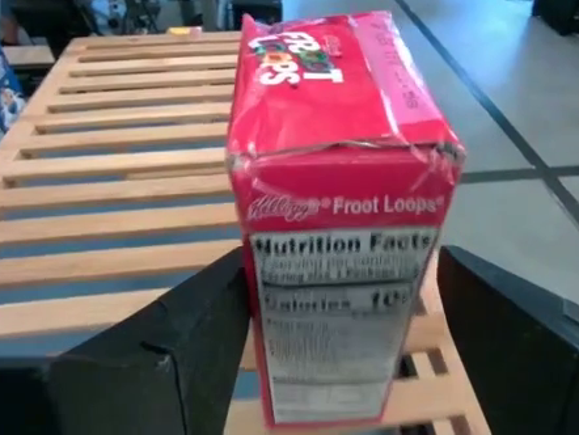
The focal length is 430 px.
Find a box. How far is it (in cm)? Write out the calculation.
Pixel: (346, 151)
Opposite edges: (241, 223), (444, 214)
Span in pixels = √((444 − 241)² + (223 − 214)²) = 203 px
Physical span ≈ 3.8 cm
Distance = focal length × physical span / span in pixels = 430 × 3.8 / 203 = 8.0 cm
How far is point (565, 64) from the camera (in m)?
2.577
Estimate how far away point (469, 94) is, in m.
2.262
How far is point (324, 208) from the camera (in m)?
0.078
